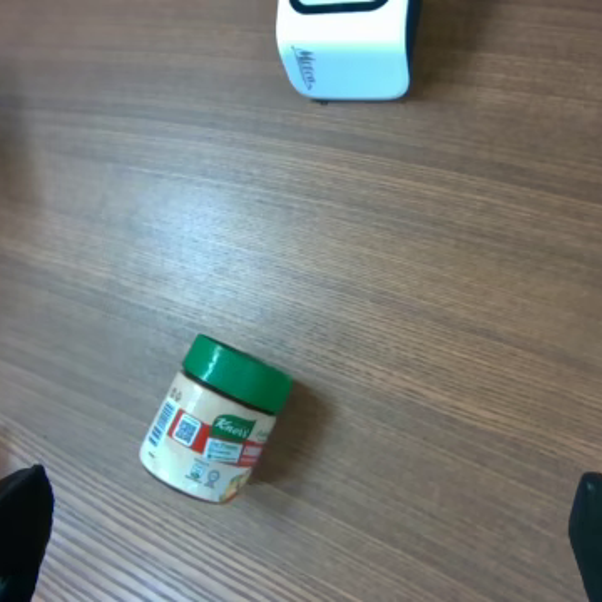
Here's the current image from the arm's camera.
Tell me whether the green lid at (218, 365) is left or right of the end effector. Left.
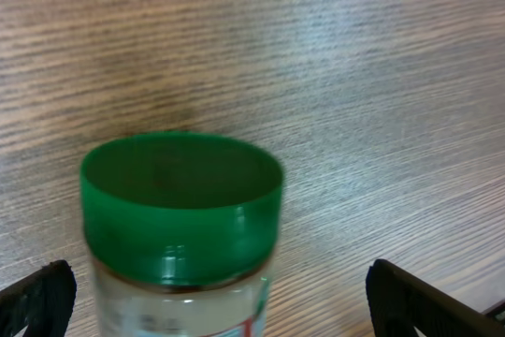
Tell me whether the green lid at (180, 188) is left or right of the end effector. Left.
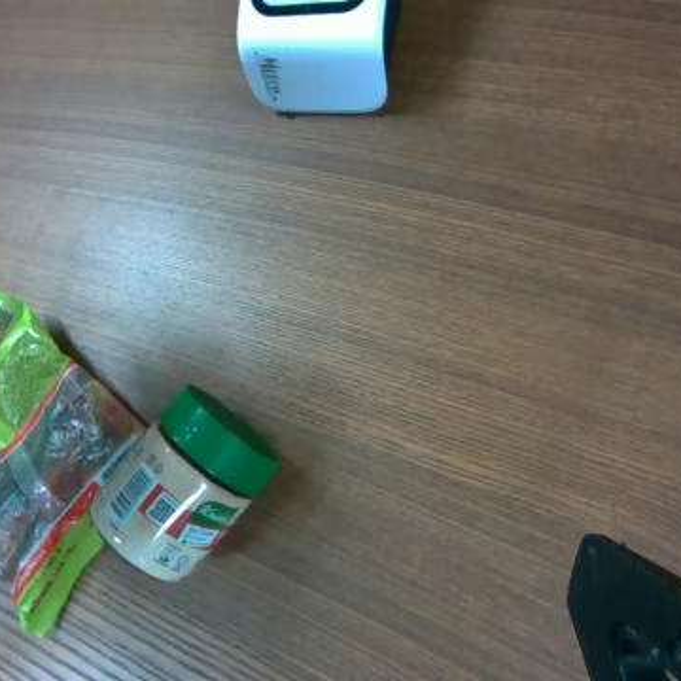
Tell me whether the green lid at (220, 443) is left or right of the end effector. Left.
